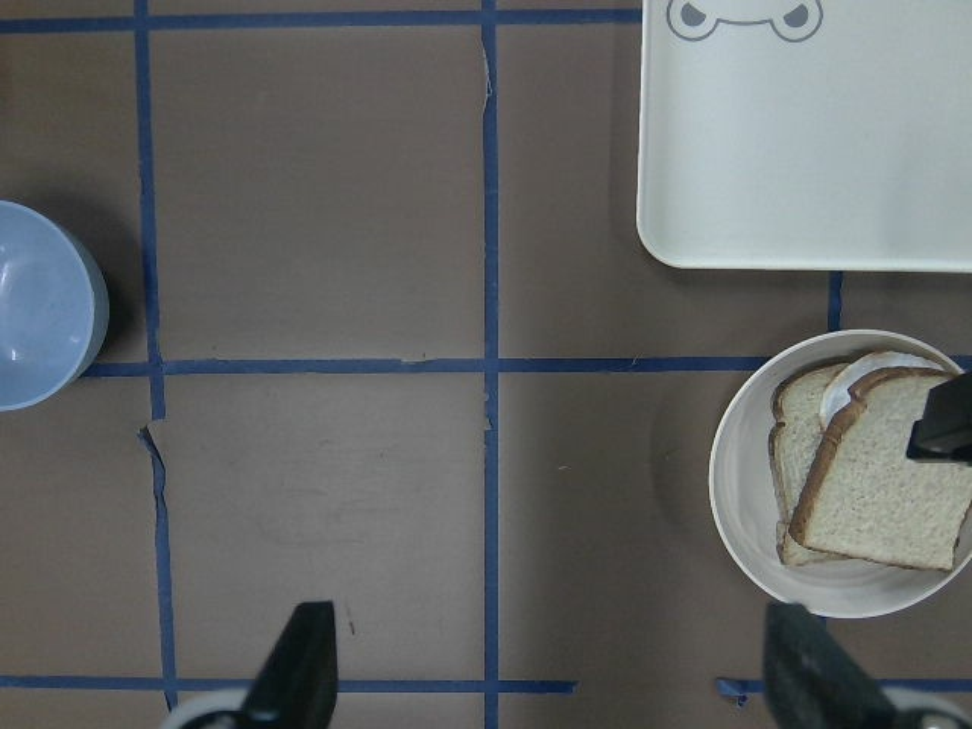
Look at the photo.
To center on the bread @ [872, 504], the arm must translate right.
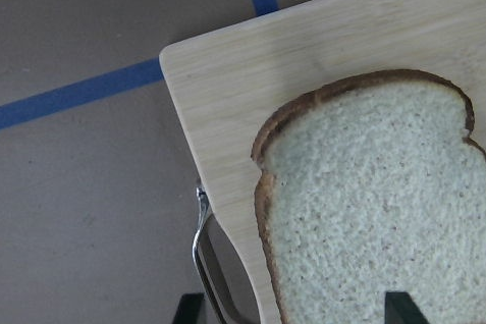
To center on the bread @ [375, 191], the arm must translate right.
